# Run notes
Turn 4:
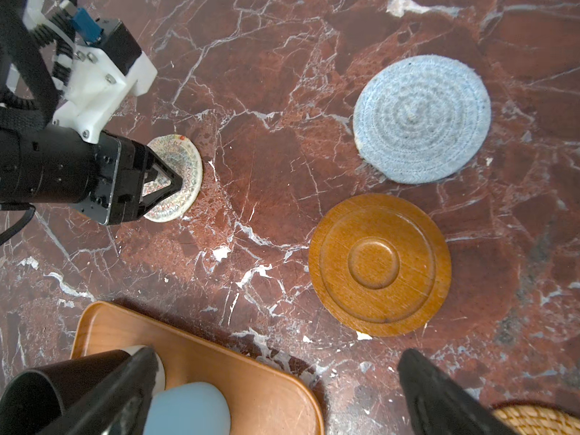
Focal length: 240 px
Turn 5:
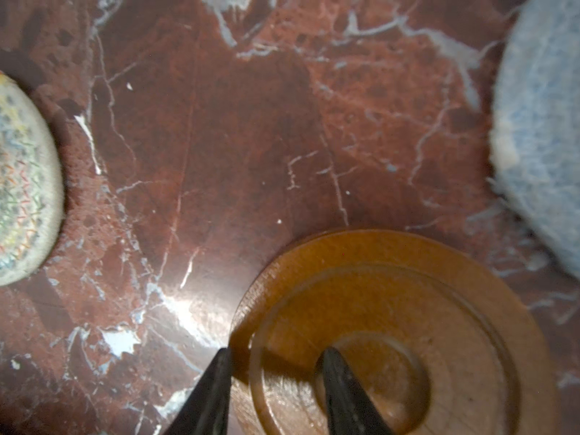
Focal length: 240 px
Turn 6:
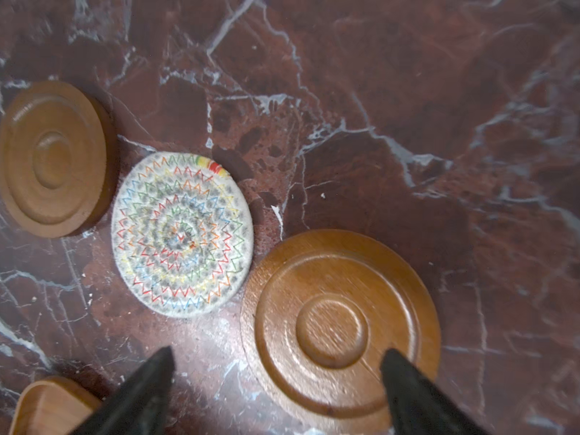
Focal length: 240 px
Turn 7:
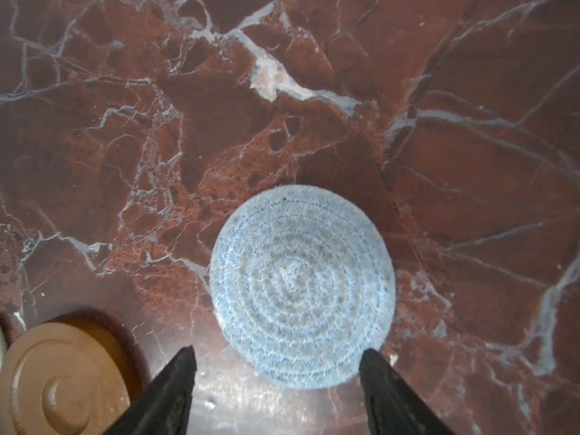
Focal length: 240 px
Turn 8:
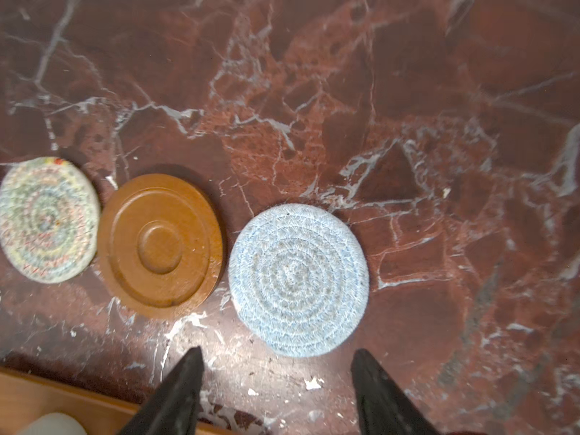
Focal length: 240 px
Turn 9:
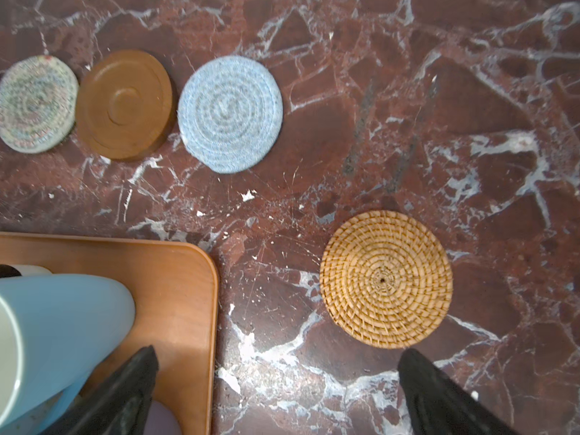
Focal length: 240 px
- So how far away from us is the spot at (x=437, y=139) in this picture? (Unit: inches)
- 8.8 in
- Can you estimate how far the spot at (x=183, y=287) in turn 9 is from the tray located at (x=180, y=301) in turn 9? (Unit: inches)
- 0.5 in
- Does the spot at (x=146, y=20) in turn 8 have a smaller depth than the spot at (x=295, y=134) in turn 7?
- no
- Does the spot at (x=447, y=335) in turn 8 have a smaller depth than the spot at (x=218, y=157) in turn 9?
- yes
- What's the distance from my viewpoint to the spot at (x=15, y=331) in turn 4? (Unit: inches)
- 13.5 in
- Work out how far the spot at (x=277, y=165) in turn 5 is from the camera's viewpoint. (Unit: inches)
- 3.8 in
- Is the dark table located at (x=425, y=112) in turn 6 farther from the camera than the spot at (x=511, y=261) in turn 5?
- yes
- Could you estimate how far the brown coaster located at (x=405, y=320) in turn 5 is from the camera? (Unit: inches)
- 3.3 in
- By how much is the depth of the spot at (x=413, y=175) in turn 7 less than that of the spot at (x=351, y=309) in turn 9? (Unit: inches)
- 3.0 in
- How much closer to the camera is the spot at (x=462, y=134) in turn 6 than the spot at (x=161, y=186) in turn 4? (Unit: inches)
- 6.0 in
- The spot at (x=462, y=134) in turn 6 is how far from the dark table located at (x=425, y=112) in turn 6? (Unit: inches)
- 0.8 in
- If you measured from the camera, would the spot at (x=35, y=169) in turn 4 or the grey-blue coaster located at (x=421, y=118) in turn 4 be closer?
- the spot at (x=35, y=169) in turn 4
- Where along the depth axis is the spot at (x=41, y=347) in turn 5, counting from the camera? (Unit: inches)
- 4.9 in
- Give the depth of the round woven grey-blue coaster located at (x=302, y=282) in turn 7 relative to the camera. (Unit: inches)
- 5.5 in
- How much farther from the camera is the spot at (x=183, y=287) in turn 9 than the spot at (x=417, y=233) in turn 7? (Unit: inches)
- 3.4 in
